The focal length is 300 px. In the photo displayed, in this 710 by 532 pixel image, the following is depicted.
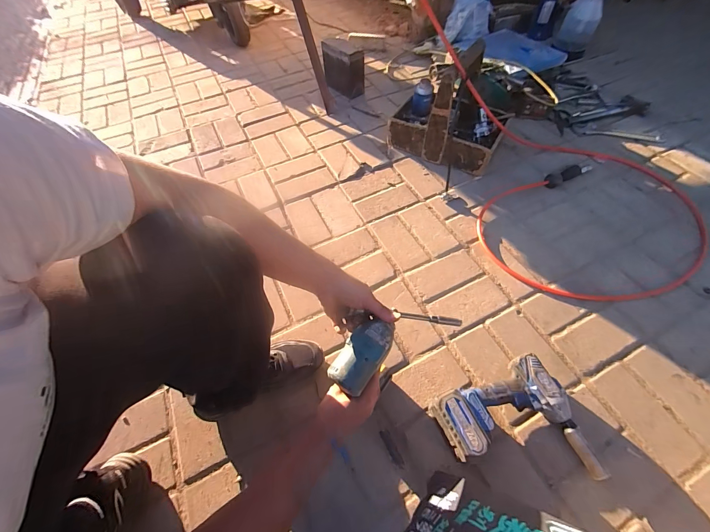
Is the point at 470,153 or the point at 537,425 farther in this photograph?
the point at 470,153

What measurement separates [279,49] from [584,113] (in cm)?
141.2

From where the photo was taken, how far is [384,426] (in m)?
0.588

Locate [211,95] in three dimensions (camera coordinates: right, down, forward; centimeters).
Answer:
(-63.2, -75.1, 131.6)

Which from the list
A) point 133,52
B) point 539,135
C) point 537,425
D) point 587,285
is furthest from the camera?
point 133,52

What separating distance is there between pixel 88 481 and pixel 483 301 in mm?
814

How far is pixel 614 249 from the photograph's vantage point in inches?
30.88

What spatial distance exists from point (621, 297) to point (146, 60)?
219.6 centimetres

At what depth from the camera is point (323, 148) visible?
1064mm

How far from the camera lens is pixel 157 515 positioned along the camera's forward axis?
0.521 meters

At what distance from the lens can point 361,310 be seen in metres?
0.474

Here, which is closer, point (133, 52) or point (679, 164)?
point (679, 164)

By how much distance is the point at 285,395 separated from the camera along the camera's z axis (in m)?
0.625

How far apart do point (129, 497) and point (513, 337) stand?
0.806 meters

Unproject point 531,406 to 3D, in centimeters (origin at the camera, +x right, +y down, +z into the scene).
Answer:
(32.9, 26.1, 55.4)

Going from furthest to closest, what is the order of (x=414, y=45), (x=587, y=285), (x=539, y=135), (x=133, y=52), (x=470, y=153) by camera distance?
(x=133, y=52) → (x=414, y=45) → (x=539, y=135) → (x=470, y=153) → (x=587, y=285)

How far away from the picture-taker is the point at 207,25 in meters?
1.675

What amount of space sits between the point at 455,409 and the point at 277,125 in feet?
3.701

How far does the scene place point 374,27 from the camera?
157.5 cm

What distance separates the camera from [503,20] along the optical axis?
55.53 inches

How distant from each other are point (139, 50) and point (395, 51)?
1.367 metres

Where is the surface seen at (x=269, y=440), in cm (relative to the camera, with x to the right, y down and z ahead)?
(-16.9, 34.4, 58.7)

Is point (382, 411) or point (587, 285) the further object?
point (587, 285)
